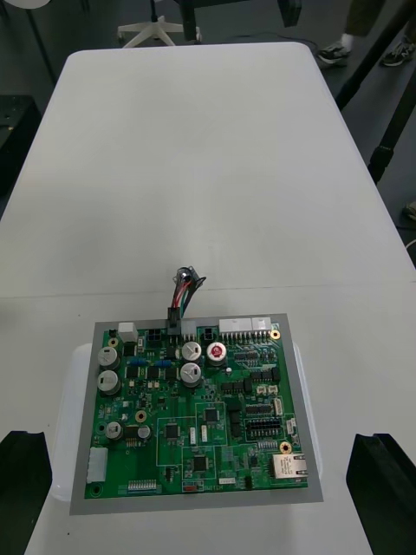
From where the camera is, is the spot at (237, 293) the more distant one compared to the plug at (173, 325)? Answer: Yes
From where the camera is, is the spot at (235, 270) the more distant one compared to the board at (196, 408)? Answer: Yes
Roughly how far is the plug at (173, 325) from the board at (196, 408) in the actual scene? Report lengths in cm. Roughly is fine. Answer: 8 cm
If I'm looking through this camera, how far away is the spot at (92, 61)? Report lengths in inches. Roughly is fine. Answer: 39 in
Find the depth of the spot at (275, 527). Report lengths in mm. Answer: 377 mm
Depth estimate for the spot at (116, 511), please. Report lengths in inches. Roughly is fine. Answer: 10 in
